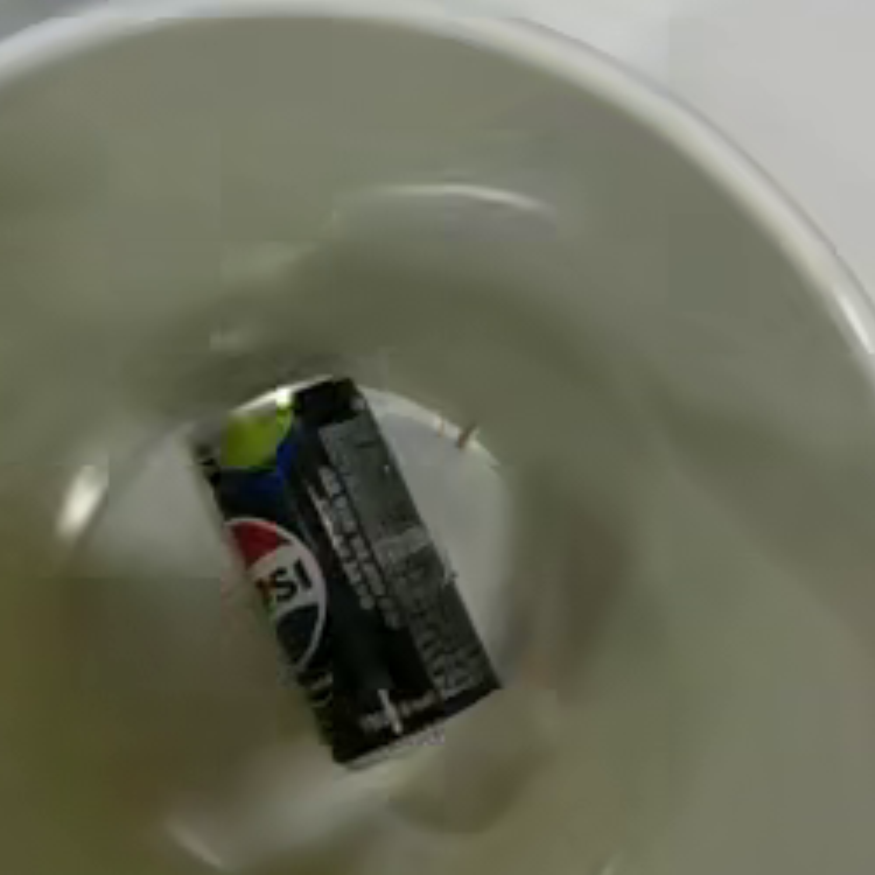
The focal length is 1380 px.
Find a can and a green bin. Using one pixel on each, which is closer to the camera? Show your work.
Can: pixel (344, 572), depth ≈ 37.7 cm
Green bin: pixel (701, 218), depth ≈ 23.0 cm
Depths: 23.0 < 37.7
Answer: green bin
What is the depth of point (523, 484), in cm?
42.6
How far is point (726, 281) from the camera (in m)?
0.24
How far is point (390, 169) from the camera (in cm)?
27.2
